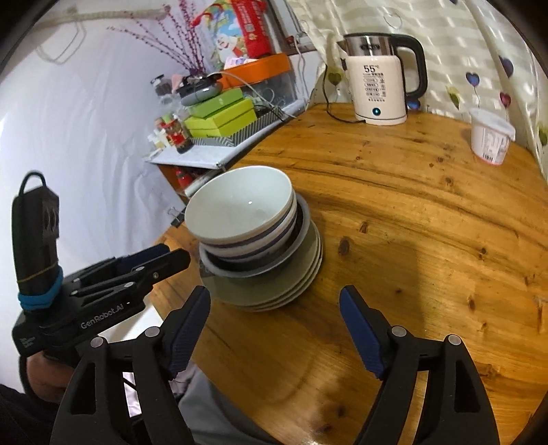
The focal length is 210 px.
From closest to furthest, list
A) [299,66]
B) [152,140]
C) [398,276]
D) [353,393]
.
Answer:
[353,393] < [398,276] < [299,66] < [152,140]

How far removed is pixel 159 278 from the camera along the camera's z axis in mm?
146

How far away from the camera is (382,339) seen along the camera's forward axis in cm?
6.9

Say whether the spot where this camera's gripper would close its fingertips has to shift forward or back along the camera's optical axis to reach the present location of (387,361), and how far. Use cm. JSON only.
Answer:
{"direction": "back", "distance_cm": 6.9}

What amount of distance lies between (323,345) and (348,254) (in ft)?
0.360

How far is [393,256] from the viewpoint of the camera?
0.213 meters

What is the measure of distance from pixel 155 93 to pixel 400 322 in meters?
1.310

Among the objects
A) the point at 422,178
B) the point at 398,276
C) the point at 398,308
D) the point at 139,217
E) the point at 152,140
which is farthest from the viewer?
the point at 139,217

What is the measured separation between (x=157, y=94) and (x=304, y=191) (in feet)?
3.552

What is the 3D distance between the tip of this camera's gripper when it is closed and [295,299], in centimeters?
10.3

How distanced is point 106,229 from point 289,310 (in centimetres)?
117.2

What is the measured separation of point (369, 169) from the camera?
320 millimetres

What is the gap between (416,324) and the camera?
0.157 metres

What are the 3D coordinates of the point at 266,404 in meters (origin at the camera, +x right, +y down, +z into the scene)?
(-0.007, 0.166, 0.153)

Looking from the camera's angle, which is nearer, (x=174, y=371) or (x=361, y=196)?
(x=174, y=371)

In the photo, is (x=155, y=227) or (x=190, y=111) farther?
(x=155, y=227)

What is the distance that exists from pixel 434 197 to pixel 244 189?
0.271 m

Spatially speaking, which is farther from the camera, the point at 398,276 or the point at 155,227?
the point at 155,227

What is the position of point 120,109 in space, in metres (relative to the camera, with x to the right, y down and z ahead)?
(-0.787, -0.633, 0.722)

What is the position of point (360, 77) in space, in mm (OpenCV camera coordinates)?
(199, -354, 355)

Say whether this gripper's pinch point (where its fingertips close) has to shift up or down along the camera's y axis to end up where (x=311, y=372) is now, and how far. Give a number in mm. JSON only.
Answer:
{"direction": "down", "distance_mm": 96}

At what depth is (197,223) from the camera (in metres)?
0.194

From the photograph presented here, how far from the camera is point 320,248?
0.236 metres

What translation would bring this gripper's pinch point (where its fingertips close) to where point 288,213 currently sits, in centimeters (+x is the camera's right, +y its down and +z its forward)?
(1.2, -5.3, 5.7)

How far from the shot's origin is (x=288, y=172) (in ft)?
1.266

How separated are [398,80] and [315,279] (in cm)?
47.7

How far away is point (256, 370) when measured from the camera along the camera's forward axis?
0.181 metres
